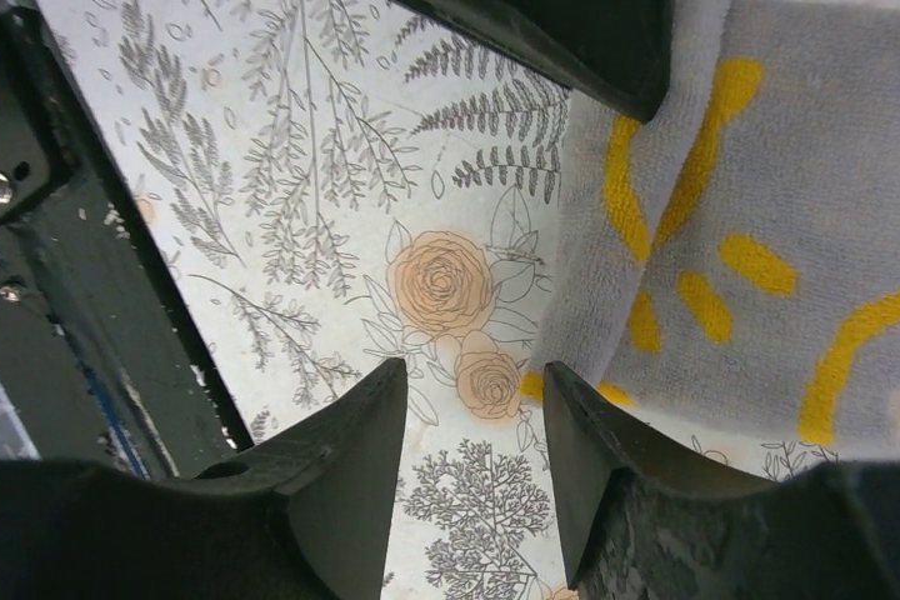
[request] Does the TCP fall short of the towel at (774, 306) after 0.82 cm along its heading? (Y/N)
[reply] Y
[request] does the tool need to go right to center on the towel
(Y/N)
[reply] Y
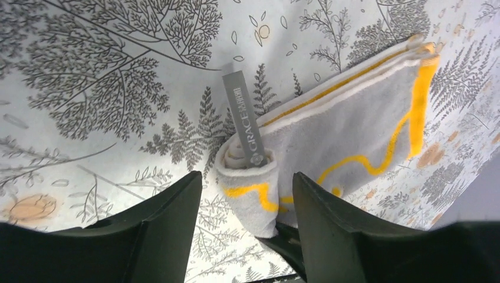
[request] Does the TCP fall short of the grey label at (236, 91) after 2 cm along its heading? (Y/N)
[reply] Y
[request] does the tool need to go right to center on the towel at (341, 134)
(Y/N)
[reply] Y
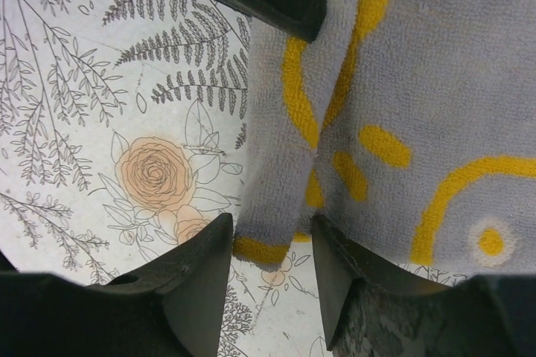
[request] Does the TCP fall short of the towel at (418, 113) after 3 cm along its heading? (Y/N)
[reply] N
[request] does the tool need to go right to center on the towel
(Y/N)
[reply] Y
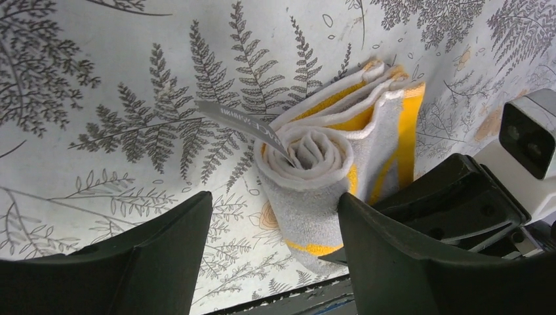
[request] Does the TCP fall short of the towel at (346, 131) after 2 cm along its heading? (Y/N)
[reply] Y
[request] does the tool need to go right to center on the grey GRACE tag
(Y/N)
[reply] N
